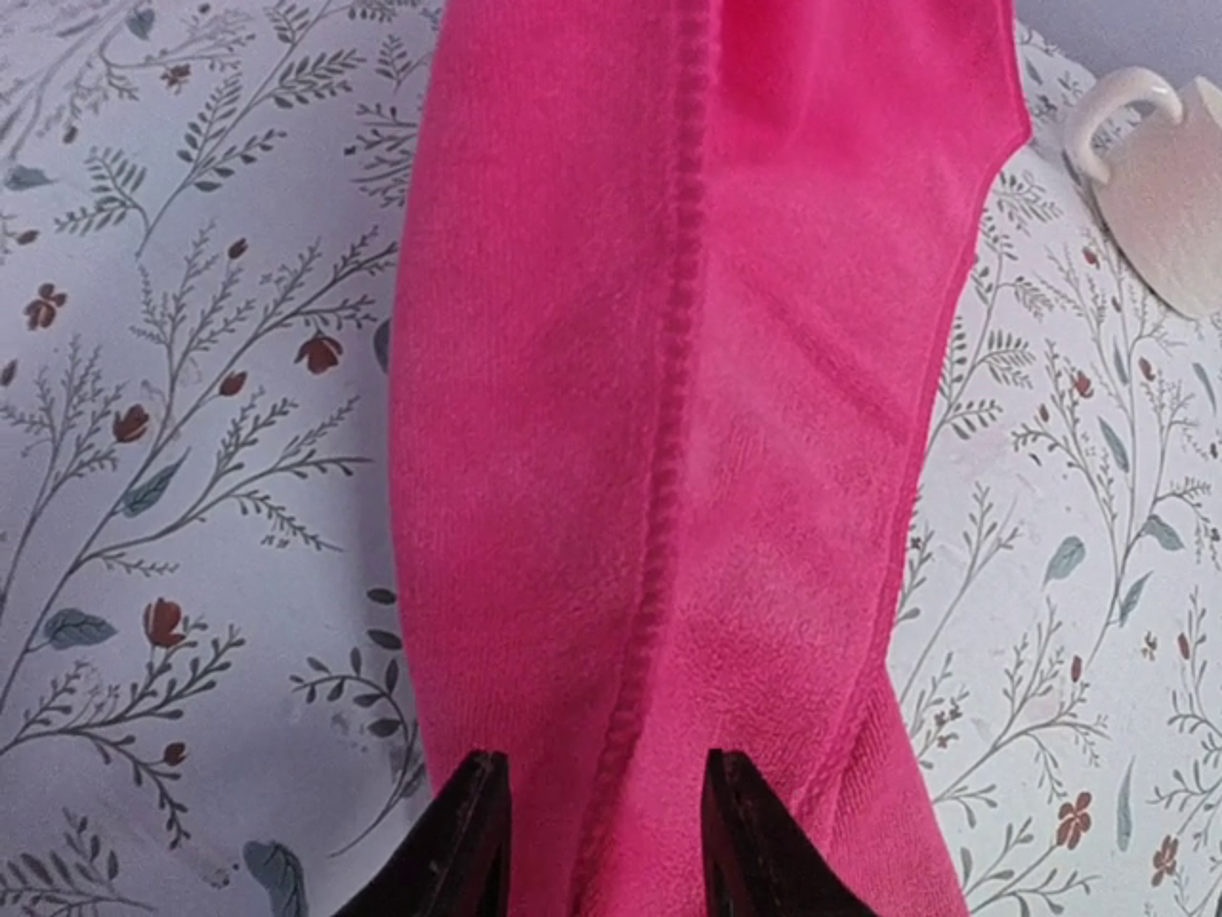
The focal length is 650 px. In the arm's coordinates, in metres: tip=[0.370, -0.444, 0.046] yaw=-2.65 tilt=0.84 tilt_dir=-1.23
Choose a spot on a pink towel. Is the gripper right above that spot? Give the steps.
Pink towel: pixel (634, 600)
Where the gripper would land: (585, 763)
Offset right in the image ≈ 0.009 m
Offset up in the image ≈ 0.033 m
Image right, in the arm's axes = (cos(yaw), sin(yaw)) = (cos(-2.65), sin(-2.65)) = (-0.882, -0.472)
Image up, in the arm's axes = (-sin(yaw), cos(yaw)) = (0.472, -0.882)
Move = offset right · image right + offset up · image up = 0.009 · (-0.882, -0.472) + 0.033 · (0.472, -0.882) = (0.008, -0.033) m
Goal = tip + move = (0.370, -0.444) + (0.008, -0.033) = (0.378, -0.477) m
Length of the move = √(0.008² + (-0.033)²) = 0.034 m
Lined up (within 0.02 m)? 0.034 ≥ 0.02, so no
